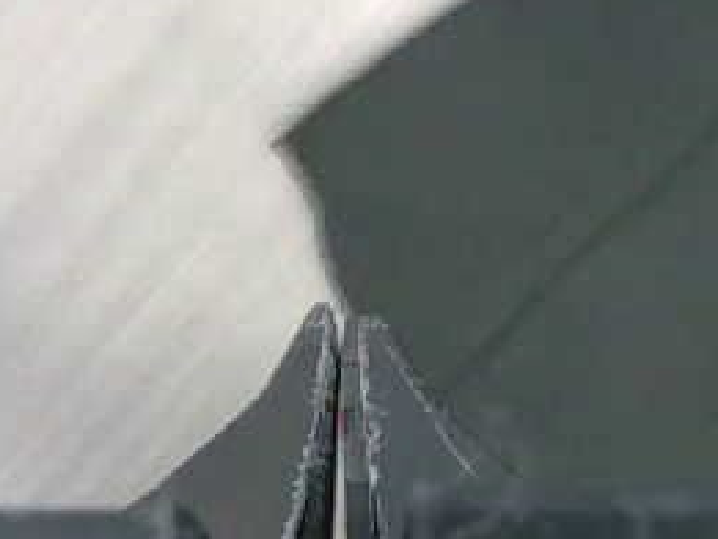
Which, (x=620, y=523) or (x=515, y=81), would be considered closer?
(x=620, y=523)

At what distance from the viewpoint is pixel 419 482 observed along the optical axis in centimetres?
8.9

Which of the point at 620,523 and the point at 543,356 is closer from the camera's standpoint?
the point at 620,523

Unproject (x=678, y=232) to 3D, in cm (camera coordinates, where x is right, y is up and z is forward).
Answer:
(11.2, 1.3, 37.7)

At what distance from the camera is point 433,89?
1.269ft

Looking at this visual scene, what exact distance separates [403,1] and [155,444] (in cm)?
19.2

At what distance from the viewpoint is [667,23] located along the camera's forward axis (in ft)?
1.21

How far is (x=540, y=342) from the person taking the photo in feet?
1.28

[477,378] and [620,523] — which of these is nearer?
[620,523]

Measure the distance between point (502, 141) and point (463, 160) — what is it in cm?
1.5

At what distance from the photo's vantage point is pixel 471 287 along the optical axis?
1.288 ft

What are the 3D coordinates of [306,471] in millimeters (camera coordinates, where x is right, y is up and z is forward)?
(-4, -17, 91)

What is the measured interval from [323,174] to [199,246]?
0.181 ft

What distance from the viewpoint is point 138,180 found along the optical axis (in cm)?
41.0

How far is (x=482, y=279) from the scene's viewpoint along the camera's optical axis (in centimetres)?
39.2

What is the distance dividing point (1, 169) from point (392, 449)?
1.168ft

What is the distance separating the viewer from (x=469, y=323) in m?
0.39

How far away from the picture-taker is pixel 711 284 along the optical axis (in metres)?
0.38

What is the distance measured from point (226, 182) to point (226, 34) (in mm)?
55

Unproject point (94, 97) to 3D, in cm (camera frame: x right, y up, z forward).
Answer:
(-10.0, 6.6, 40.9)

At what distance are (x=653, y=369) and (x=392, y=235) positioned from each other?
0.10 m
